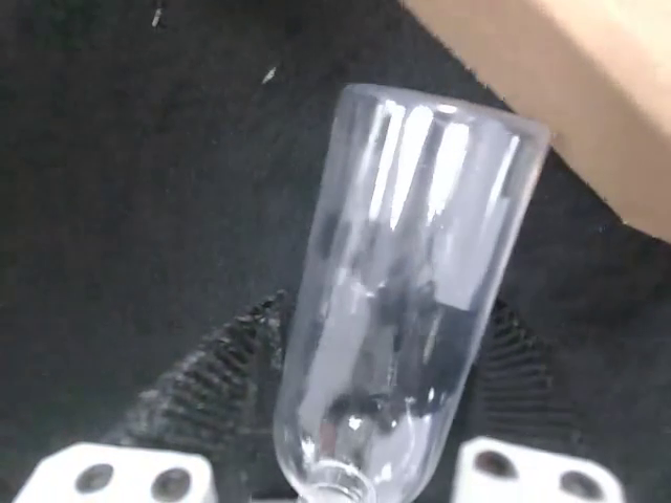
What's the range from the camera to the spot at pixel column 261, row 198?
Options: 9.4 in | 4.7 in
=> 4.7 in
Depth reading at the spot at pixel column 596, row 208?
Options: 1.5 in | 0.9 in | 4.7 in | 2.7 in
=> 4.7 in
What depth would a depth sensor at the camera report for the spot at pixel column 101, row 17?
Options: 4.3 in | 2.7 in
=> 4.3 in
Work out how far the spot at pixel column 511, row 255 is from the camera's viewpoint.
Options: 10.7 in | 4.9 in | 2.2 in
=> 4.9 in
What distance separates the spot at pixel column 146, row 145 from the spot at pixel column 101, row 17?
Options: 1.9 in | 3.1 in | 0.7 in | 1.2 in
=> 1.2 in
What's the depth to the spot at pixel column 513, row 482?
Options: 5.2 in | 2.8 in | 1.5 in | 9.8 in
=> 2.8 in
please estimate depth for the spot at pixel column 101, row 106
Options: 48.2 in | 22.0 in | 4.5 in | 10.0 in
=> 4.5 in
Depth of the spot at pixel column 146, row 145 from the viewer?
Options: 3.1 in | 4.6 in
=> 4.6 in
